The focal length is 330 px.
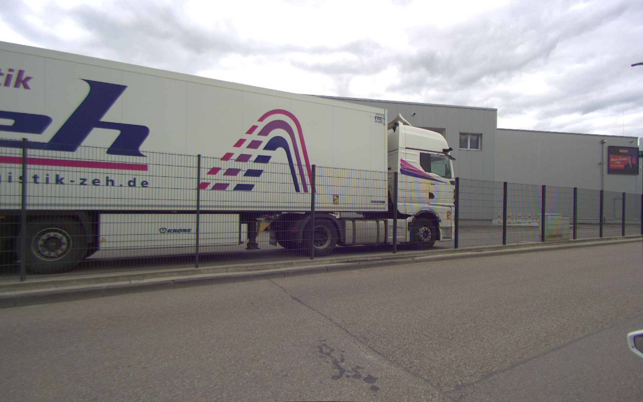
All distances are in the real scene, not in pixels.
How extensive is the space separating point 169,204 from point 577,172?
43.1 meters

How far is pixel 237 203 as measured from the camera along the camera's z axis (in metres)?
7.66

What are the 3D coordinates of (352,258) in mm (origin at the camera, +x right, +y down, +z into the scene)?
(705, 1295, 8117)

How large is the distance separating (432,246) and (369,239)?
2.51m

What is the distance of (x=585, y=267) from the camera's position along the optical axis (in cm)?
821

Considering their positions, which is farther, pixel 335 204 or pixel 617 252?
pixel 617 252

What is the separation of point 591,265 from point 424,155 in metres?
5.21

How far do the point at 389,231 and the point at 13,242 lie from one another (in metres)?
9.07

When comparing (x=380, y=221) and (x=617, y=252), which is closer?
(x=380, y=221)

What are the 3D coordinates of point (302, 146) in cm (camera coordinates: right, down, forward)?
(-54, -139, 834)

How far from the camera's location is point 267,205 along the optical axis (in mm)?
7953

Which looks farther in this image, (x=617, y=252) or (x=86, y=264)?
(x=617, y=252)

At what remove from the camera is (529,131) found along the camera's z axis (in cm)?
3538

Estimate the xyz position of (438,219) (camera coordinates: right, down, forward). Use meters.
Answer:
(3.66, 0.50, 10.55)

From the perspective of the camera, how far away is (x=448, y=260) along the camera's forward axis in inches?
341

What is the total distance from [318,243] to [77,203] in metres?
5.25

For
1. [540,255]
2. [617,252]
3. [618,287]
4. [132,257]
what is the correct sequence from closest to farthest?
[618,287]
[132,257]
[540,255]
[617,252]

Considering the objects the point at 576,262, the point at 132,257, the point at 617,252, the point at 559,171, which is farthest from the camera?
the point at 559,171

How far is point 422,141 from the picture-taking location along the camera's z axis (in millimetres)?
10432

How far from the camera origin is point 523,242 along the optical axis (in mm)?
11845

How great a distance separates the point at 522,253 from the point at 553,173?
3212cm

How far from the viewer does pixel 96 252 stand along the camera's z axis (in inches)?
348

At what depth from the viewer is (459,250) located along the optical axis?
382 inches
